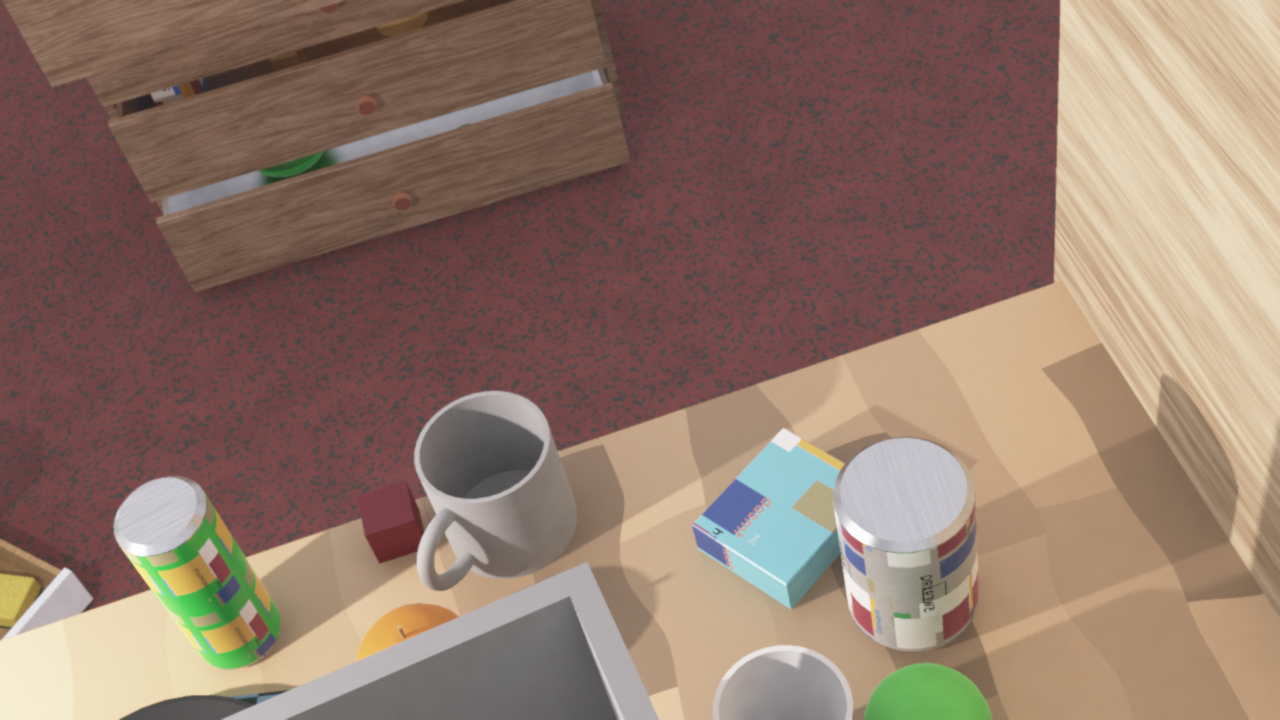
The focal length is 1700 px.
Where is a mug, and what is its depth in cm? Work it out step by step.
Pixel: (488, 464)
Opposite edges: (471, 394), (504, 578)
Size in pixels = sqrt((504 - 471)^2 + (578 - 394)^2) = 187 px
True size ≈ 11.3 cm
Distance from the camera = focal length * true size / size in pixels = 1700 * 11.3 / 187 = 102.7 cm
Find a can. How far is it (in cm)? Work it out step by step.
Pixel: (908, 542)
Opposite edges: (840, 546), (976, 542)
Size in pixels = sqrt((976 - 840)^2 + (546 - 542)^2) = 136 px
True size ≈ 7.2 cm
Distance from the camera = focal length * true size / size in pixels = 1700 * 7.2 / 136 = 90.0 cm
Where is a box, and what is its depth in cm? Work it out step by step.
Pixel: (776, 519)
Opposite edges: (736, 572), (837, 459)
Size in pixels = sqrt((837 - 736)^2 + (572 - 459)^2) = 152 px
True size ≈ 9.1 cm
Distance from the camera = focal length * true size / size in pixels = 1700 * 9.1 / 152 = 101.8 cm
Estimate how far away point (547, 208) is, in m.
2.50
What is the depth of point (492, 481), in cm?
107.6
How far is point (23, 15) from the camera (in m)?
1.97
